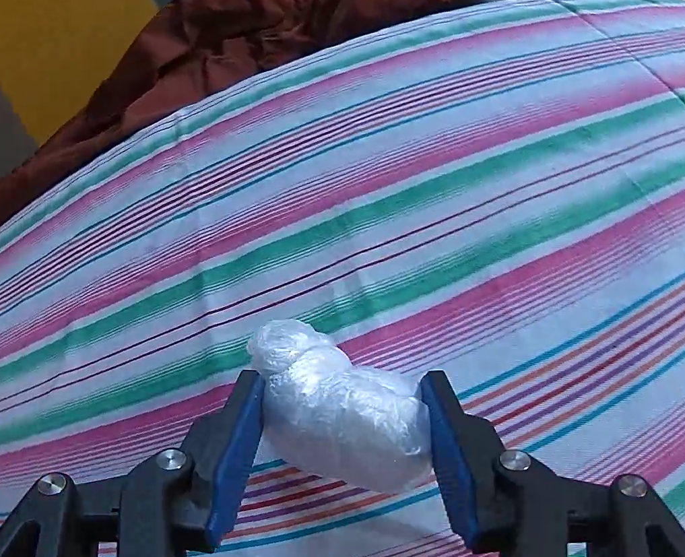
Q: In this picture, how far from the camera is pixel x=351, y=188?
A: 8.4 in
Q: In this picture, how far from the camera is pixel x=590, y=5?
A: 10.3 in
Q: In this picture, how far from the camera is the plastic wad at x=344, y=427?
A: 4.1 in
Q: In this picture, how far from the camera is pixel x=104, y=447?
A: 6.8 in
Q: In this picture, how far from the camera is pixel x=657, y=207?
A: 6.5 in
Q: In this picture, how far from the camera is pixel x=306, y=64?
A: 11.1 in
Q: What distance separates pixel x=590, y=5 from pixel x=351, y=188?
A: 11.8 in
